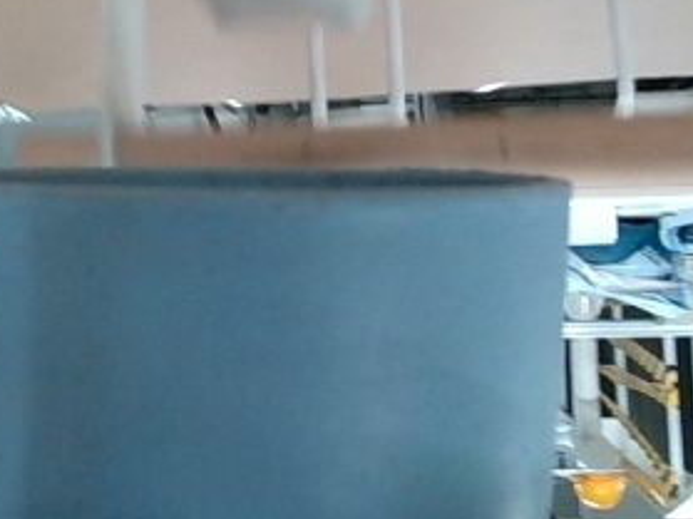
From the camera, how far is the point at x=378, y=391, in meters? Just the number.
0.092
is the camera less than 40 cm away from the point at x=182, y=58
no
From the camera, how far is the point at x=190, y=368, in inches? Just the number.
3.5
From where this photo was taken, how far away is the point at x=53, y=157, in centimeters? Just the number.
15.8
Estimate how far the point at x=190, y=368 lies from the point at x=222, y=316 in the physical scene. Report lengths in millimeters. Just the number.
6
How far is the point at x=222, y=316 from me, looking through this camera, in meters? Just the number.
0.088
